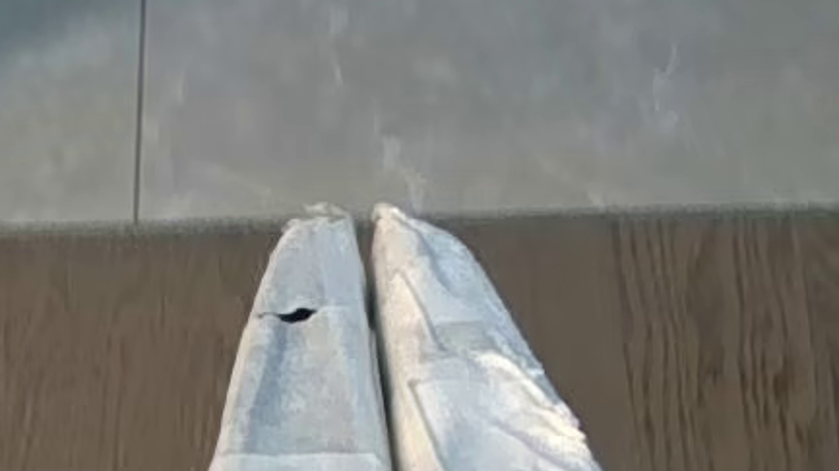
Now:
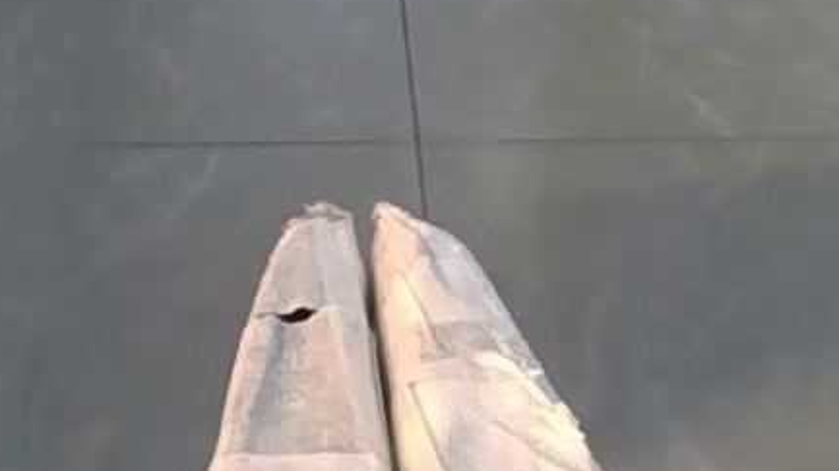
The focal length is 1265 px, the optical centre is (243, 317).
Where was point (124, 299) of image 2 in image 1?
out of view
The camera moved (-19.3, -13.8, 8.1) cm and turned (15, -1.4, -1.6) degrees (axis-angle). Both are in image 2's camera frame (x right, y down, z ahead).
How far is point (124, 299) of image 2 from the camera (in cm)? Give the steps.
Match in image 1: out of view, so can't triangulate
Depth by eye ≈ 104.0 cm
